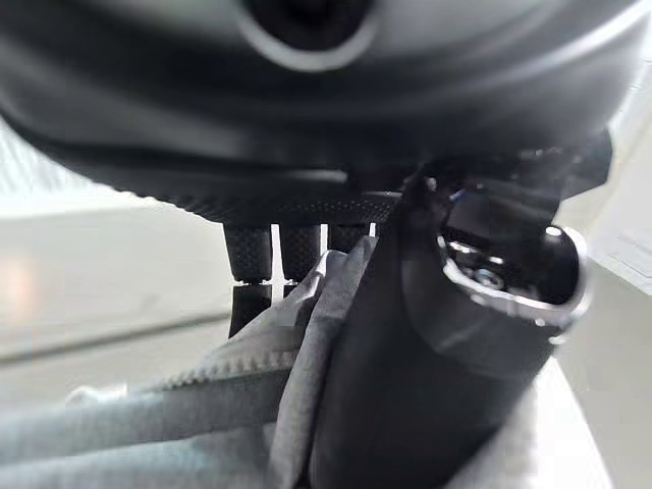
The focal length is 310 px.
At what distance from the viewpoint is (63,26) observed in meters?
0.04

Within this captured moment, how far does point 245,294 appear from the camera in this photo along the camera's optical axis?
14.0cm

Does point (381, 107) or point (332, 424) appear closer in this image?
point (381, 107)

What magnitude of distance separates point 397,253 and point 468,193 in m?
0.02

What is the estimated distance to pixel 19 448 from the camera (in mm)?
78

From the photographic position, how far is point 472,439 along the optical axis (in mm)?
65

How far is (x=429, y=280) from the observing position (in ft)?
0.18

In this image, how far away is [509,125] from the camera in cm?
5.3

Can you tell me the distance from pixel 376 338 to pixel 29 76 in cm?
7.2

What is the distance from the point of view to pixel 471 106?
1.97 inches

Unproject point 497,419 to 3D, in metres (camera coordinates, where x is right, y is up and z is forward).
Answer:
(0.031, -0.032, 0.062)

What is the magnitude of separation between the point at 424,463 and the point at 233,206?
7.8 cm

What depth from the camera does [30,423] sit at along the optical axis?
0.271 feet

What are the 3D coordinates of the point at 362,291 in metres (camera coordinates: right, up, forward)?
(0.005, -0.008, 0.073)

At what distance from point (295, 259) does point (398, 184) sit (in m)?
0.07

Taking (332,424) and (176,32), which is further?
(332,424)

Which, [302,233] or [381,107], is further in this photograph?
[302,233]

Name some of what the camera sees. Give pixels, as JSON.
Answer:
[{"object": "cloth", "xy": [184, 418]}]
